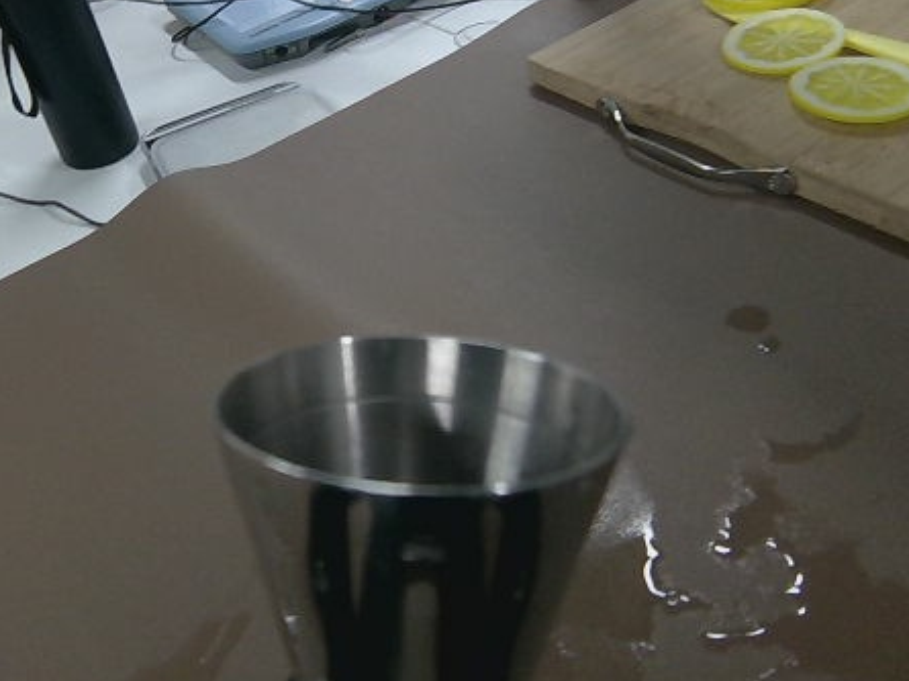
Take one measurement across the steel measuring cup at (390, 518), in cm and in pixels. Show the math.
Real size ~ 6.6 cm
Opposite edges: (244, 518), (593, 518)
Size in pixels = 593 - 244 = 349 px
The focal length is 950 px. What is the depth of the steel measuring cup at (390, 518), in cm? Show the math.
Distance = focal length * real size / size in pixels = 950 * 6.6 / 349 = 18.0 cm
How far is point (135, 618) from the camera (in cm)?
32.9
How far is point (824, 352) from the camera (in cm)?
36.2
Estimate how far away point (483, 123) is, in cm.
54.5
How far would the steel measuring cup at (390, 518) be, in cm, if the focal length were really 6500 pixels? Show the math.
Distance = focal length * real size / size in pixels = 6500 * 6.6 / 349 = 122.9 cm
